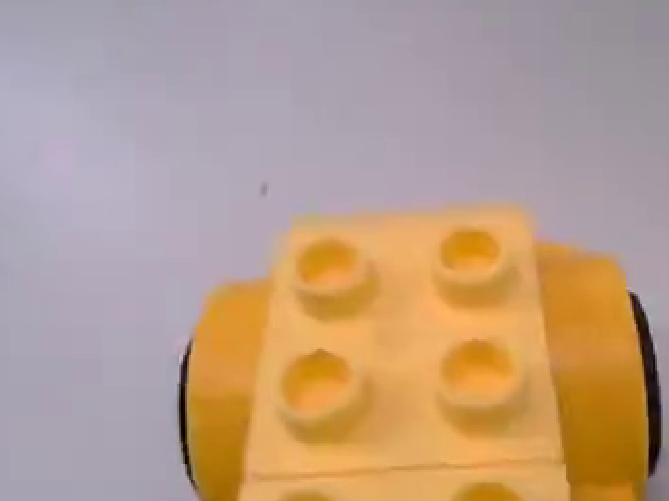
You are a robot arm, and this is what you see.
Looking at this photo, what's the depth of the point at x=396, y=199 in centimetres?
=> 16.1 centimeters.
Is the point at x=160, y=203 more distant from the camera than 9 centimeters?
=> Yes.
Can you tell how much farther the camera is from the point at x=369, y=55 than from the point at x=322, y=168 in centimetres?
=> 2.9 centimeters.
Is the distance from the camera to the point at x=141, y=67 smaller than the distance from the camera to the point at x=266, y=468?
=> No.
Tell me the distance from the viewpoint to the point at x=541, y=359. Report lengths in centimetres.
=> 7.8 centimeters.
